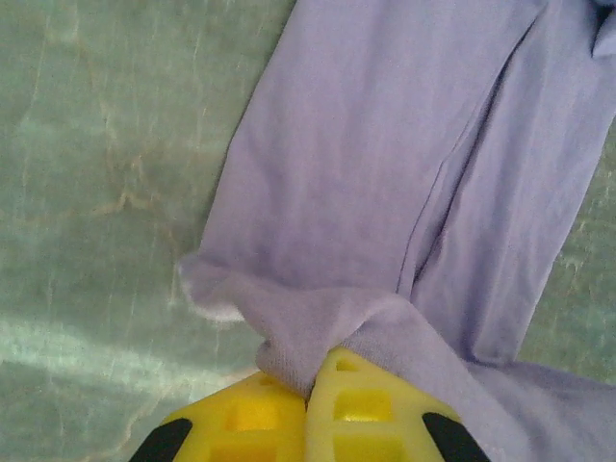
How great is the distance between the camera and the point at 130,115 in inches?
6.38

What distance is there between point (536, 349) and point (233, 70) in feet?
0.97

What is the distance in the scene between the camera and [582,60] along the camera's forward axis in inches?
10.14

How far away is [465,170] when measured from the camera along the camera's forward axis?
0.23 metres

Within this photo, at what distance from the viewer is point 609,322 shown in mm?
323

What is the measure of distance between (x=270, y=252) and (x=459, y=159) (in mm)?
130

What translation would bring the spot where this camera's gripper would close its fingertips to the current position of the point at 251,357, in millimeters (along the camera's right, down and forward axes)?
(-29, 32, 108)

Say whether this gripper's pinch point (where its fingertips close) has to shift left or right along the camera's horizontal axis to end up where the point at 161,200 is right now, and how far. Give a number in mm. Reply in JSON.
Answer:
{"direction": "left", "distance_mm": 66}

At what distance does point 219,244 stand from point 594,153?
27.5cm

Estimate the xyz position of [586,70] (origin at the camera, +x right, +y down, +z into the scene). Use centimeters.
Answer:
(19.7, -11.2, 26.0)

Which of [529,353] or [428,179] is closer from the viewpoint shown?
[428,179]

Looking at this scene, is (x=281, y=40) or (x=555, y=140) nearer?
(x=281, y=40)

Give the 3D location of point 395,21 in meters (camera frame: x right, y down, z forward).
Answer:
(0.049, -0.112, 0.200)

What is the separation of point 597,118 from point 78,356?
1.169ft

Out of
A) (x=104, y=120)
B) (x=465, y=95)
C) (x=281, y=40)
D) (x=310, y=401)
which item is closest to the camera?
(x=310, y=401)

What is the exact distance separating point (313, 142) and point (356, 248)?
2.48 inches

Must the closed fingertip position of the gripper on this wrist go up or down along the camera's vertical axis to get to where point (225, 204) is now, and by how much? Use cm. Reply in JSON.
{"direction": "up", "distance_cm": 4.8}

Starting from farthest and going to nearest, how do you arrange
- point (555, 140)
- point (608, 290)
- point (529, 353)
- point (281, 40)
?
1. point (608, 290)
2. point (529, 353)
3. point (555, 140)
4. point (281, 40)

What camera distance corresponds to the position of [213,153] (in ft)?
0.58

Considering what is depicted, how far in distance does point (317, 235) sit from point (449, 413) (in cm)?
14.2

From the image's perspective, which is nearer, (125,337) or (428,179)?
(125,337)

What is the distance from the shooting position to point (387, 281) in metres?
0.22

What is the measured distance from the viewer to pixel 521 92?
23.4 cm

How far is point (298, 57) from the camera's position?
183 millimetres

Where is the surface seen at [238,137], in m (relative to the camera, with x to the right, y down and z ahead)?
(-0.031, -0.045, 0.179)

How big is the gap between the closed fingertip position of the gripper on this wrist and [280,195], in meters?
0.11

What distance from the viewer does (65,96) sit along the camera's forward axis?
0.499 feet
